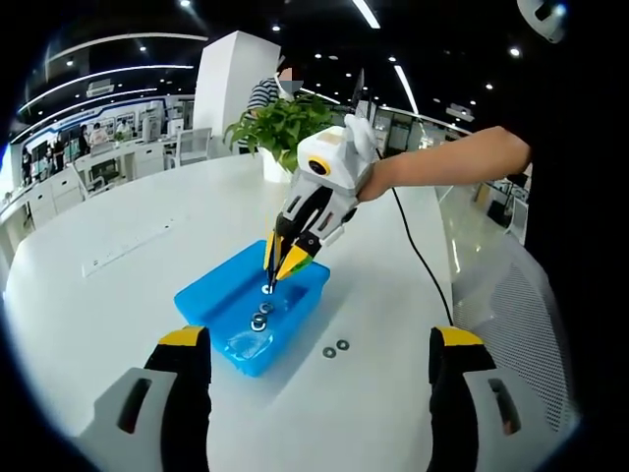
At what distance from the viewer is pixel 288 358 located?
0.675 feet

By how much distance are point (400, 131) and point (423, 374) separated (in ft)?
21.30

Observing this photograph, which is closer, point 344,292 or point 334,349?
point 334,349

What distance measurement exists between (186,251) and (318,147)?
12.13 inches

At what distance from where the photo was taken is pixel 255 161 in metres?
1.05

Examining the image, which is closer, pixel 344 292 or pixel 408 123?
pixel 344 292

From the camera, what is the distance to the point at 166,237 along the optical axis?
356mm

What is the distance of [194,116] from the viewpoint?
2712mm

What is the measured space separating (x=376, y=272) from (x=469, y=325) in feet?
0.67

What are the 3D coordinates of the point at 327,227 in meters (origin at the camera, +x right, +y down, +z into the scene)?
(0.011, -0.011, 0.239)

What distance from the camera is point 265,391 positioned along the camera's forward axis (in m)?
0.17

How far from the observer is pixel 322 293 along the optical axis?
30.7cm

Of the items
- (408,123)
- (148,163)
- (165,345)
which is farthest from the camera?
(408,123)

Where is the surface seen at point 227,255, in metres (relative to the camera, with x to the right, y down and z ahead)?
(-0.163, 0.033, 0.347)

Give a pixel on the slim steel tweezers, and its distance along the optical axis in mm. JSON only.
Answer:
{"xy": [269, 273], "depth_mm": 243}

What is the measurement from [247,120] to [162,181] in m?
0.43

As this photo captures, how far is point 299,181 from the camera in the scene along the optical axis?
263 millimetres

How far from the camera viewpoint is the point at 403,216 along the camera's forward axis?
2.072ft
